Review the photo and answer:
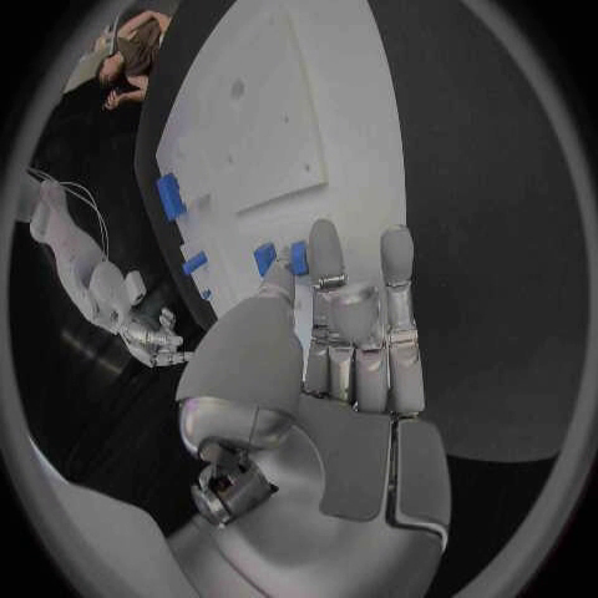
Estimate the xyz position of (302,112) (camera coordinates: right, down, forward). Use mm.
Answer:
(0, -105, 92)

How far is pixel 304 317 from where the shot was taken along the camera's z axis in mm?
199

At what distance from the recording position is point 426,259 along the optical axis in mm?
107

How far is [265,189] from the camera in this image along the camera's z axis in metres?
0.137

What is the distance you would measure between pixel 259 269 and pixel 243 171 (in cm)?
7.9

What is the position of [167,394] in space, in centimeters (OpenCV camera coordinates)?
(-87.7, 49.8, 82.8)

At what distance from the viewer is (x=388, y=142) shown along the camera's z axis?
85 mm

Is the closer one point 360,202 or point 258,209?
point 360,202

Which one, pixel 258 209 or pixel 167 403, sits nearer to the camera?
pixel 258 209

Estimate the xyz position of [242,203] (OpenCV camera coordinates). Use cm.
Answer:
(-6.1, -7.9, 15.8)

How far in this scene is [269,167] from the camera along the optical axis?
124mm

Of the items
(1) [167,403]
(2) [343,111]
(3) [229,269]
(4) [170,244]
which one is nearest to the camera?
(2) [343,111]

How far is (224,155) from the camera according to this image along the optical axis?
140 millimetres

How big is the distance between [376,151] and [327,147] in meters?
0.036

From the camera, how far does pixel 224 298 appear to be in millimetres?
295

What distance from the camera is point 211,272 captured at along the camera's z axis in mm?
271

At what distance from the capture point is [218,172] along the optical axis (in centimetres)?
15.6

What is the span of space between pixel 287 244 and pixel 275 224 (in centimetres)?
1.9

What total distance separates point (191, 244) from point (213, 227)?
0.327 ft

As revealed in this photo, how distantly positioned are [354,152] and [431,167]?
2.10 inches

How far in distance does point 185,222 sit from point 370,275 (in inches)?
12.78

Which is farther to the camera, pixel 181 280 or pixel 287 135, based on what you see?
pixel 181 280

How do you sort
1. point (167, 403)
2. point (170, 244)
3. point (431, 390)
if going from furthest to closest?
1. point (167, 403)
2. point (170, 244)
3. point (431, 390)
